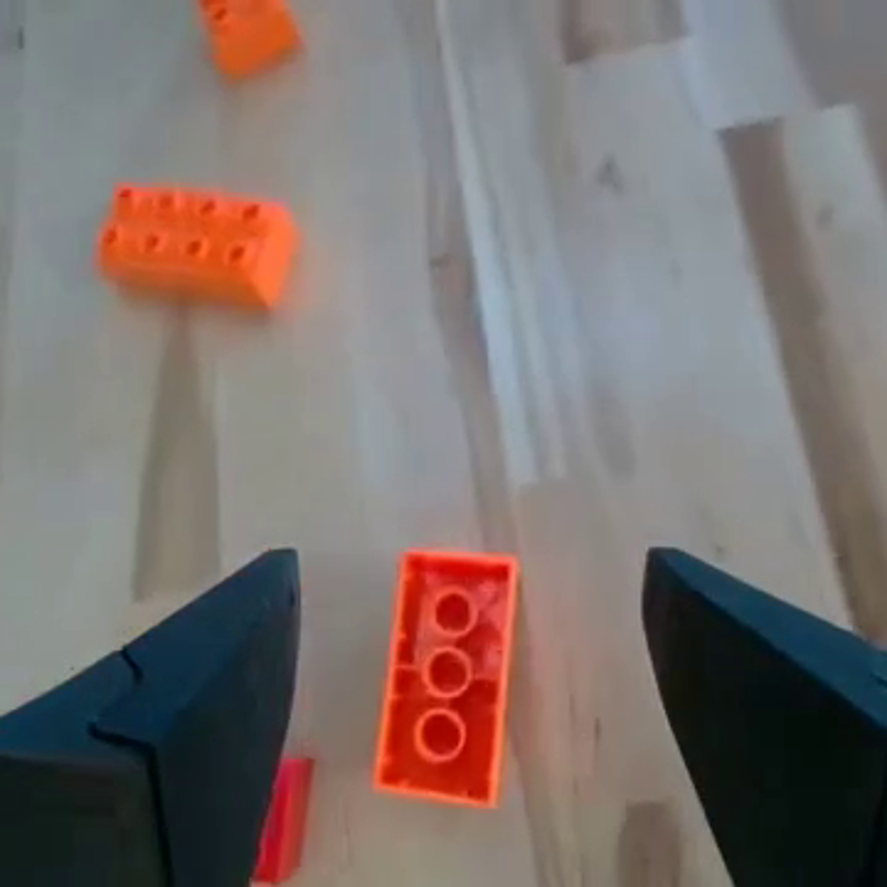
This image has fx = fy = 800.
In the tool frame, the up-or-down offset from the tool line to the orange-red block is 7.7 centimeters down.
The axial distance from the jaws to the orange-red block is 8.3 centimeters.
